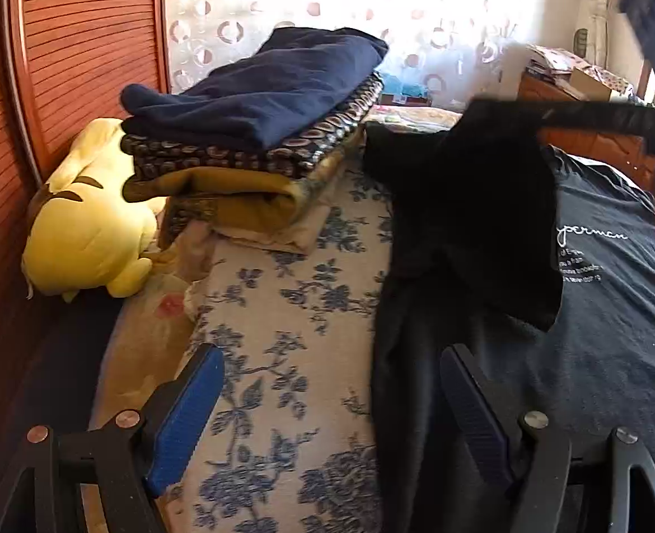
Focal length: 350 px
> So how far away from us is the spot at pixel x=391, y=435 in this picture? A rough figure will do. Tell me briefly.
Maybe 15cm.
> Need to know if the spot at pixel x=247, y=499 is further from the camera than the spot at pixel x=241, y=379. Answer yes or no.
no
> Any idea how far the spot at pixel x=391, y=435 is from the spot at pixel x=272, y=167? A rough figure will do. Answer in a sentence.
My estimate is 17cm.
